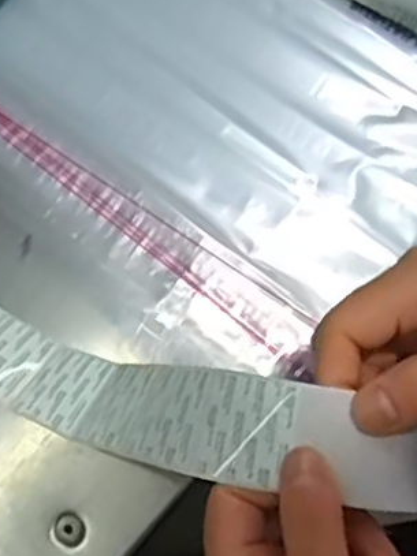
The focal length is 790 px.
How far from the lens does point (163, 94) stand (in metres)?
0.423

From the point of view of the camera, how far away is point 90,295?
0.395m

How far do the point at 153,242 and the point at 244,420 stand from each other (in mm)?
132

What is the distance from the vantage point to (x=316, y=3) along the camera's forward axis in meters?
0.434

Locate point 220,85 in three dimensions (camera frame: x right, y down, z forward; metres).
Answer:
(0.007, -0.105, 0.423)

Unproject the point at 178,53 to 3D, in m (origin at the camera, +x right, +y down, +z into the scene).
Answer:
(-0.017, -0.125, 0.432)

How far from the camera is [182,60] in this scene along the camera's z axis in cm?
43.0

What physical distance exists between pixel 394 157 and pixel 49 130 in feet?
0.598

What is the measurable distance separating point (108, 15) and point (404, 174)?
188 mm

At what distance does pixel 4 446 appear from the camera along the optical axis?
0.380 m

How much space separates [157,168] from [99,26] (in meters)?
0.097

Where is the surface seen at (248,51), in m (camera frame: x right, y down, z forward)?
(0.022, -0.126, 0.429)

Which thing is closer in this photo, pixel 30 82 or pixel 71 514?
pixel 71 514

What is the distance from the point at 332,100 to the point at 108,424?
0.207 m

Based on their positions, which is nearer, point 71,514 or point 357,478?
point 357,478

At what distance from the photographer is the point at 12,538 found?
1.206ft

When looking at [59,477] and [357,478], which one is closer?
[357,478]

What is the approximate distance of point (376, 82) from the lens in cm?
42.2

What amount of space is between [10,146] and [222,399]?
0.658 ft

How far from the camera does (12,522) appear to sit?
37.0cm

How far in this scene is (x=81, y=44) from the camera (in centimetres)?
43.5

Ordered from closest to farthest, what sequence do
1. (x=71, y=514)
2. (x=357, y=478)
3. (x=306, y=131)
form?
(x=357, y=478) < (x=71, y=514) < (x=306, y=131)

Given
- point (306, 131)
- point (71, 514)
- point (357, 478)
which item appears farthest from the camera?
point (306, 131)
